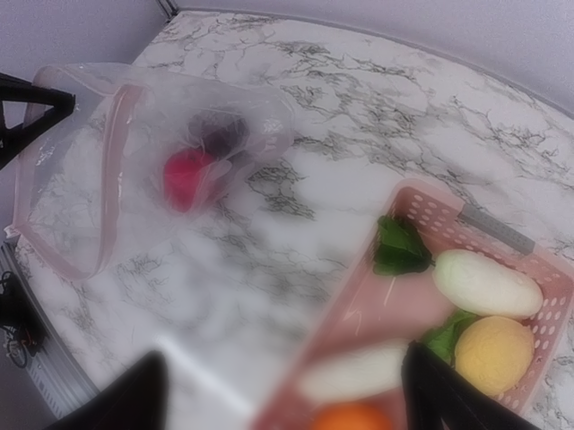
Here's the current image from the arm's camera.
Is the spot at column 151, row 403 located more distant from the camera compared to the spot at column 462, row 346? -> no
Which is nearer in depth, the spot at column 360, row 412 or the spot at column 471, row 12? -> the spot at column 360, row 412
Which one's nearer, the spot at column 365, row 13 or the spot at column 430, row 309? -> the spot at column 430, row 309
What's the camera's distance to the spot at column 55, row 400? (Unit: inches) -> approximately 14.6 inches
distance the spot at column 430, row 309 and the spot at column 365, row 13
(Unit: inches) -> approximately 18.0 inches
